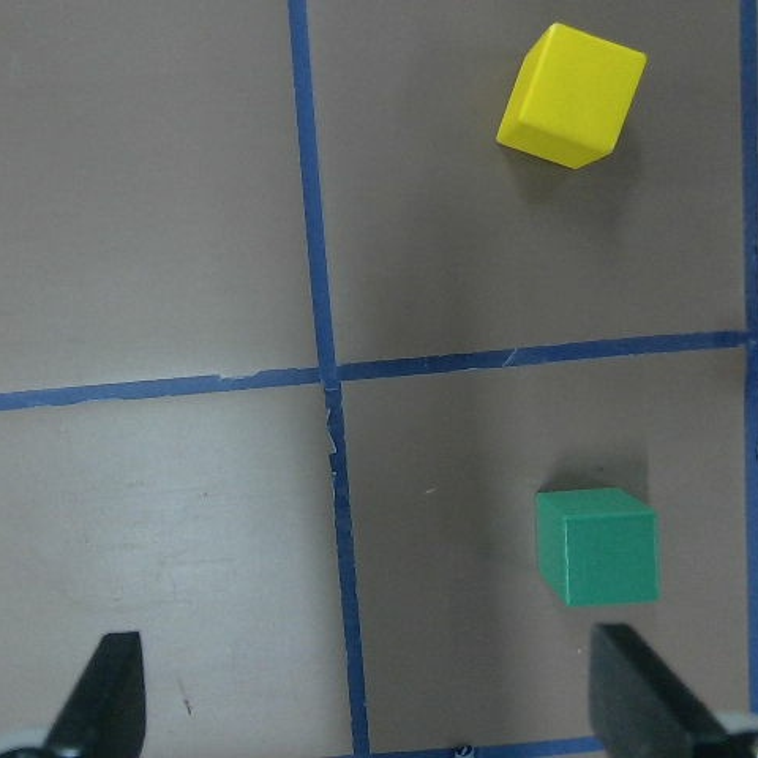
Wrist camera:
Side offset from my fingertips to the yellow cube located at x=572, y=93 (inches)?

right by 4.5 in

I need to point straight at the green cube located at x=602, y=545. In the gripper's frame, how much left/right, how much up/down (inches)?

right by 5.5 in, then down by 2.0 in

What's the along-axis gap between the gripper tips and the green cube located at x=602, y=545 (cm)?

21.2 cm

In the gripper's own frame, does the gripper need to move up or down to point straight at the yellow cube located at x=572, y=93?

up

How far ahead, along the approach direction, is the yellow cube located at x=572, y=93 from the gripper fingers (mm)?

213 mm

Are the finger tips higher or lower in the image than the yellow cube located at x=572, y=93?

lower

